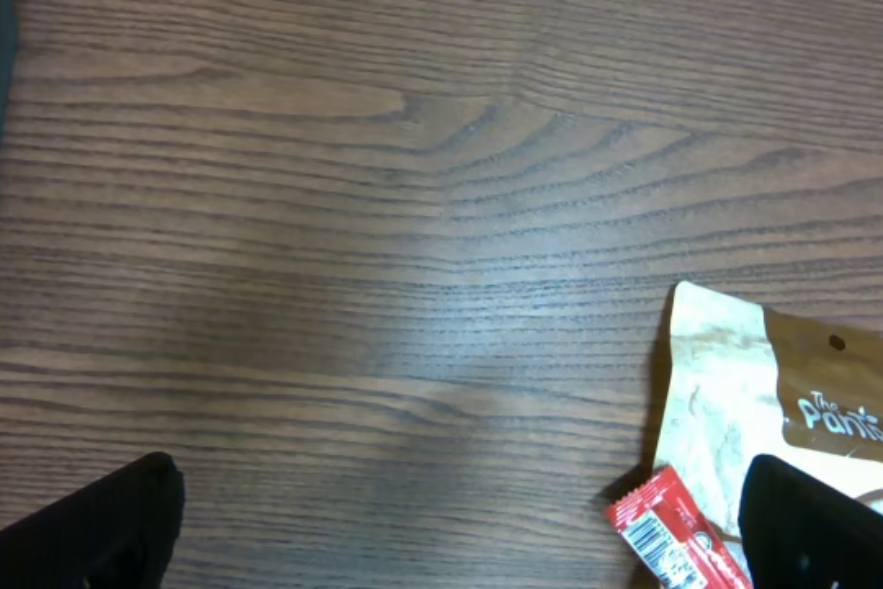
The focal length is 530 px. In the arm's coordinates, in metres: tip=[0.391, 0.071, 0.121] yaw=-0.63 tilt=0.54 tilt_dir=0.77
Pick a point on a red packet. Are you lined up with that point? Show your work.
Red packet: pixel (658, 521)
Where the gripper would land: (420, 400)
Offset right in the image ≈ 0.096 m
Offset up in the image ≈ -0.046 m
Image right, in the arm's axes = (cos(yaw), sin(yaw)) = (cos(-0.63), sin(-0.63)) = (0.808, -0.589)
Image up, in the arm's axes = (-sin(yaw), cos(yaw)) = (0.589, 0.808)
Move = offset right × image right + offset up × image up = 0.096 × (0.808, -0.589) + (-0.046) × (0.589, 0.808) = (0.050, -0.094) m
Target = tip + move = (0.391, 0.071) + (0.050, -0.094) = (0.441, -0.023) m
Length of the move = √(0.050² + (-0.094)²) = 0.106 m
Lined up (within 0.02 m)? 0.106 ≥ 0.02, so no
